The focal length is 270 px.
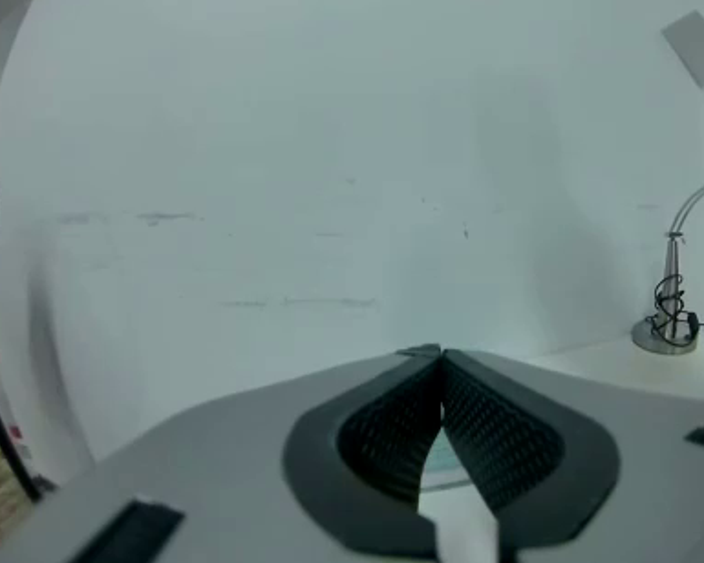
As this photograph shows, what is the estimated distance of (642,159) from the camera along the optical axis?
0.349m

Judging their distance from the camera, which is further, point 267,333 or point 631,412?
point 267,333

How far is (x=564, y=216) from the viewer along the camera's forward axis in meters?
0.405

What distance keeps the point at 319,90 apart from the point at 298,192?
0.596 ft

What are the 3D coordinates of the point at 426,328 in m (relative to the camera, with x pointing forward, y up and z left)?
(0.473, -0.084, -0.126)

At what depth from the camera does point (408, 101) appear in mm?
400

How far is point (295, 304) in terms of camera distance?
489 millimetres

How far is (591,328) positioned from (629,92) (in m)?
0.573

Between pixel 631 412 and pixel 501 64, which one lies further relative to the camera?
pixel 501 64

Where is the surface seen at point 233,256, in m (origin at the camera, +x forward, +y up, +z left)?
(0.486, 0.037, 0.204)

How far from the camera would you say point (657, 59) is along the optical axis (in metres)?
0.271

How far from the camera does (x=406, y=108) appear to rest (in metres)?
0.403

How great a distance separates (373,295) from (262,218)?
22.5 cm

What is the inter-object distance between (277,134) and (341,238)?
8.23 inches

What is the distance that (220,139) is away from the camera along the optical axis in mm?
452

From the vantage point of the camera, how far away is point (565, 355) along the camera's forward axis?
1.468 ft

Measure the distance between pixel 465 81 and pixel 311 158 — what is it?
0.309 meters

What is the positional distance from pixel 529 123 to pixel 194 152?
0.620m

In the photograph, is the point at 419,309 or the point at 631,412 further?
the point at 419,309

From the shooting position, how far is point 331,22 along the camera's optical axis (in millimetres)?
386

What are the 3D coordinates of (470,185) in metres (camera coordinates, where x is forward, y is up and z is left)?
(0.416, 0.161, -0.197)
